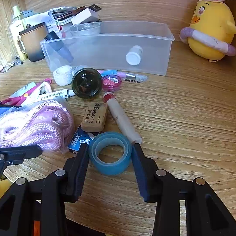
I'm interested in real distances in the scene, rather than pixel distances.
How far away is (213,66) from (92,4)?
0.43 meters

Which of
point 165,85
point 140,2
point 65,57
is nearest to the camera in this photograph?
point 165,85

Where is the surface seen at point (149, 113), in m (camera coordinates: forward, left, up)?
(0.172, -0.041, 0.006)

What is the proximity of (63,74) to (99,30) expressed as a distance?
0.21 meters

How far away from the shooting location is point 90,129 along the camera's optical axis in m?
0.14

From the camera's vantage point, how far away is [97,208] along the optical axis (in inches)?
3.91

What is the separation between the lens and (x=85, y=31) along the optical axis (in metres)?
0.33

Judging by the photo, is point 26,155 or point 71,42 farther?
point 71,42

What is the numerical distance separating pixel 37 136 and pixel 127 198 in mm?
110

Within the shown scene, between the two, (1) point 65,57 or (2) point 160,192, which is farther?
(1) point 65,57

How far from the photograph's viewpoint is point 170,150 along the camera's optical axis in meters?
0.13

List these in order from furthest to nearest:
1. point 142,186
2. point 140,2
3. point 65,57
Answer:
point 140,2 → point 65,57 → point 142,186

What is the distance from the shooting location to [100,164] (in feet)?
0.36

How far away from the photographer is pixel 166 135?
14.7 cm

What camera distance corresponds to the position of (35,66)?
31.5 cm

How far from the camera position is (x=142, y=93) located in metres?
0.20

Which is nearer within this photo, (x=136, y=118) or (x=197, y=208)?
(x=197, y=208)

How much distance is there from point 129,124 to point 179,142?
6.2cm

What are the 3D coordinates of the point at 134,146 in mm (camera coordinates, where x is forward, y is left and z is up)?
(112, -14, -25)

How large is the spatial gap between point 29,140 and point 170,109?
7.06 inches

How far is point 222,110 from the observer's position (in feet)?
0.54

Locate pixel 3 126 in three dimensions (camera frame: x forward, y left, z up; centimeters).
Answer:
(12.7, 14.9, -1.2)

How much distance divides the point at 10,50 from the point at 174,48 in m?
0.62
